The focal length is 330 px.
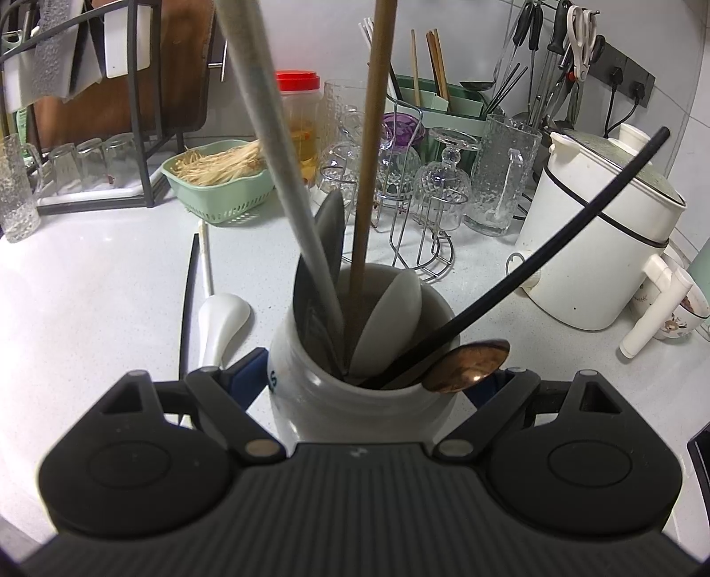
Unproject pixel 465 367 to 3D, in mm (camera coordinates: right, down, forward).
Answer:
(33, 28, 96)

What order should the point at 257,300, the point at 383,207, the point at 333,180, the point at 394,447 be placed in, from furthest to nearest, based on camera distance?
the point at 383,207
the point at 333,180
the point at 257,300
the point at 394,447

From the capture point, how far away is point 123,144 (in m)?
0.360

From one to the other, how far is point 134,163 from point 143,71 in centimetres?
14.1

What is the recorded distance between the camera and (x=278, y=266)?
0.337m

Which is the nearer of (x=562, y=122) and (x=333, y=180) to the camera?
(x=333, y=180)

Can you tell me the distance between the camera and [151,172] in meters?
0.378

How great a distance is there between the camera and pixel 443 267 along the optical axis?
36.7cm

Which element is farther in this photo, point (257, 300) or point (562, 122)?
point (562, 122)

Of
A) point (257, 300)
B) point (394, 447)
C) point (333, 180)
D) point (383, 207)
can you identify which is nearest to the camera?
point (394, 447)

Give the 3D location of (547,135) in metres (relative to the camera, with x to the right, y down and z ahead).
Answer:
(0.304, -0.230, 0.433)

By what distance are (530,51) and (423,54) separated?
184 millimetres

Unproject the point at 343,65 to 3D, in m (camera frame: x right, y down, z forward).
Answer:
(-0.026, -0.335, 0.442)

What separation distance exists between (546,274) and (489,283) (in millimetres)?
70

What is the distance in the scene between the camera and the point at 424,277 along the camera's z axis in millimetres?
350

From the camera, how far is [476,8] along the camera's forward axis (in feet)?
1.230

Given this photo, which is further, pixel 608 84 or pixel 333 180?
pixel 608 84

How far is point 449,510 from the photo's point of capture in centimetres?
4.1

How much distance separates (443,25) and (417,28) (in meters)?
0.045

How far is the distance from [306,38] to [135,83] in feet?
0.874

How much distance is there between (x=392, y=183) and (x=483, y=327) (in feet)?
0.619

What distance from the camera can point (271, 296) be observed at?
302 millimetres

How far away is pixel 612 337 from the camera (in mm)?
310
